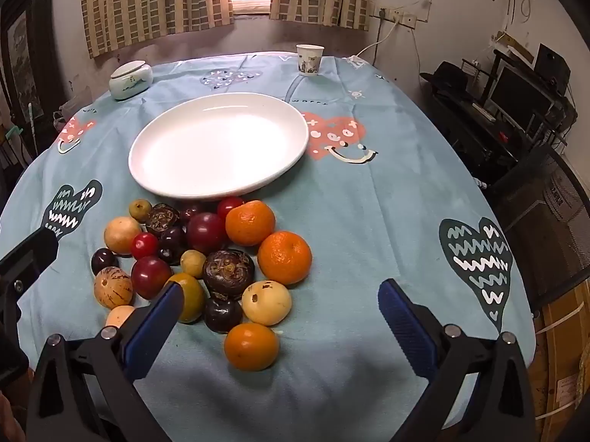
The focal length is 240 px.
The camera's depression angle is 53°.
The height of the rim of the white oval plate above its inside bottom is 29 millimetres.
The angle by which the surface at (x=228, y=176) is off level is 1°.
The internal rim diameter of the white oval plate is 245 millimetres.
